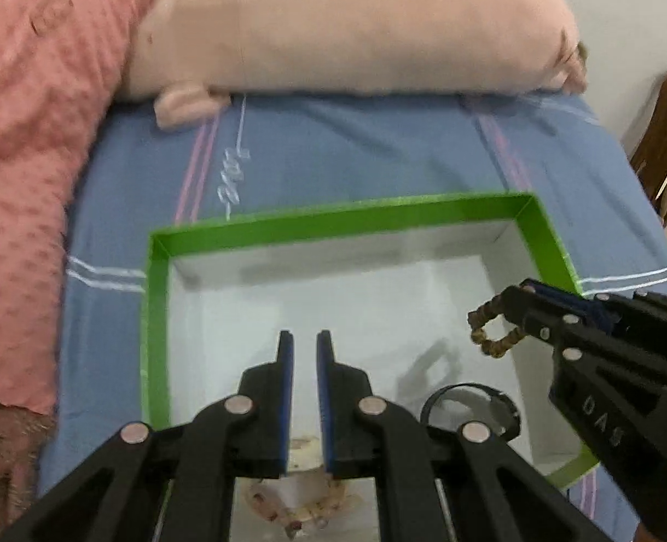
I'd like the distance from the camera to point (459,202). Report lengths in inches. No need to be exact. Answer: 8 inches
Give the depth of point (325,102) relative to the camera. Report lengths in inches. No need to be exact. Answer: 13 inches
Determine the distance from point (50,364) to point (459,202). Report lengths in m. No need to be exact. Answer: 0.32 meters
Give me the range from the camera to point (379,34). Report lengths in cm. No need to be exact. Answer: 27 centimeters
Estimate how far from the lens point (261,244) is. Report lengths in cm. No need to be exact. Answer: 21 centimeters
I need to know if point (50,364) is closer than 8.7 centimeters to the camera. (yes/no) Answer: no
